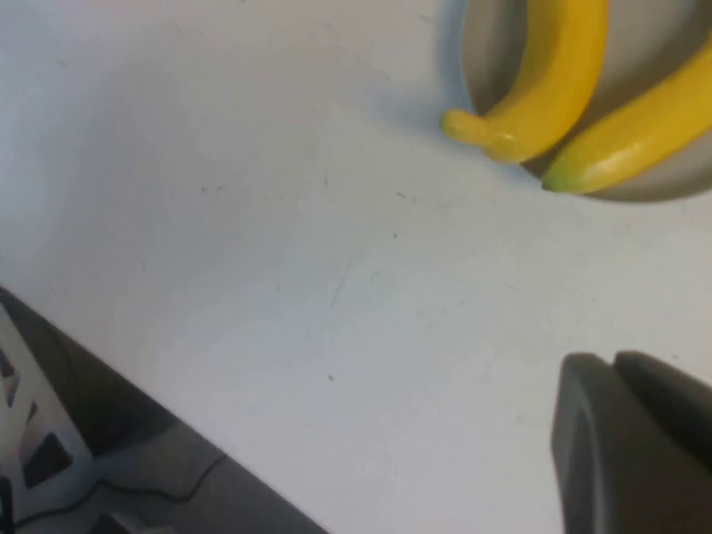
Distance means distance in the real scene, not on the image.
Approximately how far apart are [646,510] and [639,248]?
0.32m

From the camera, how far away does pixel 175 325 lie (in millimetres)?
401

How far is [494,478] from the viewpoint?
36.3cm

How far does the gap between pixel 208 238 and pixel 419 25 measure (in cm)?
17.8

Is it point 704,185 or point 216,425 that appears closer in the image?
point 704,185

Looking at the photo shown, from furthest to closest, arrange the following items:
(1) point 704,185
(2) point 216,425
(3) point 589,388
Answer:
1. (2) point 216,425
2. (1) point 704,185
3. (3) point 589,388

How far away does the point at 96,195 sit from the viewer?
0.42 meters

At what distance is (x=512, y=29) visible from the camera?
1.246 ft

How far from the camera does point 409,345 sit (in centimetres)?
37.8

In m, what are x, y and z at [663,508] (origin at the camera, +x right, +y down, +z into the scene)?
(0.033, 0.024, 0.069)

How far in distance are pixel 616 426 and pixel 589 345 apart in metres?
0.29

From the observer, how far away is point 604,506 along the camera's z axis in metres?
0.07

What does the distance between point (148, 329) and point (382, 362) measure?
142 mm

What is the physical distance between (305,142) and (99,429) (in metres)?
0.23

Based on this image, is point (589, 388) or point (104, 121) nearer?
point (589, 388)

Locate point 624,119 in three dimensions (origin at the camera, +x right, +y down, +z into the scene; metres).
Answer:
(0.137, -0.076, 0.332)

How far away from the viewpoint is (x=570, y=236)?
371 millimetres

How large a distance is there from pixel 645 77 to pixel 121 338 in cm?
33.6

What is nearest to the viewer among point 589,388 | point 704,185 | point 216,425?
point 589,388

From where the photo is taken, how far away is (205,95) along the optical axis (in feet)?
1.36

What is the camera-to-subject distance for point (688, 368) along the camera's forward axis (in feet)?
1.16

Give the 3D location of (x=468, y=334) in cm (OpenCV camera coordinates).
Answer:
(6.8, 3.3, 37.4)

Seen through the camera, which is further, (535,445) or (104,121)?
(104,121)
